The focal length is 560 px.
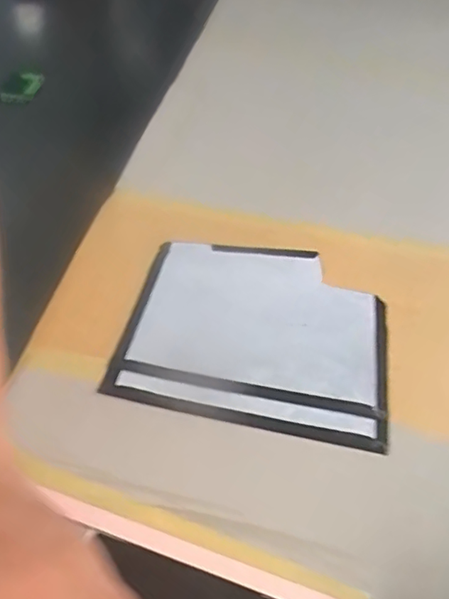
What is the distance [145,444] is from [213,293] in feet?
0.415

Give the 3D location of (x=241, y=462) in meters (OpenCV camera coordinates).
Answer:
(0.009, 0.091, 0.310)

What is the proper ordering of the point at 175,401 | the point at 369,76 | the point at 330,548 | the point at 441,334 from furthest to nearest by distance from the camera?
1. the point at 369,76
2. the point at 441,334
3. the point at 175,401
4. the point at 330,548

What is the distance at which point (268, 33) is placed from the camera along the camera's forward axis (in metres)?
1.198

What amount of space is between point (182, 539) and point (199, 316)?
0.492 ft

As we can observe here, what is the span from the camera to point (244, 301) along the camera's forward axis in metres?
0.395

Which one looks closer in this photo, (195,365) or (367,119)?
(195,365)

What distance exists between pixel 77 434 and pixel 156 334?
84 mm

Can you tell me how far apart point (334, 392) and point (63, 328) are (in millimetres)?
176

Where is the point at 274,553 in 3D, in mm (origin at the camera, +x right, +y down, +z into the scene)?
(25, 126, 279)

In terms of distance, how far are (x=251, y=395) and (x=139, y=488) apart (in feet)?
0.283

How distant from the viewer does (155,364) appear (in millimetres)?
348

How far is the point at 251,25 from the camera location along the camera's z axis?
120.8cm

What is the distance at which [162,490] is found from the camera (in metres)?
0.297

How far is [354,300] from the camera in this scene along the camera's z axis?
1.313ft

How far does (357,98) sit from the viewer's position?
3.874ft

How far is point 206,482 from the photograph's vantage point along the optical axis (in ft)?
0.992

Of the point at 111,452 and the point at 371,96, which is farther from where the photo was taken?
the point at 371,96

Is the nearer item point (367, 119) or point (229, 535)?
point (229, 535)

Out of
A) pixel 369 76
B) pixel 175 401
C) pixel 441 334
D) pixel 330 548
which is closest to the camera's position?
pixel 330 548

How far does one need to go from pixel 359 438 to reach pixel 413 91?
93.5 centimetres

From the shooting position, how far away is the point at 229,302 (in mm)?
394

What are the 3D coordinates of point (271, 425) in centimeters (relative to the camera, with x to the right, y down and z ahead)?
(2.7, 7.4, 32.6)
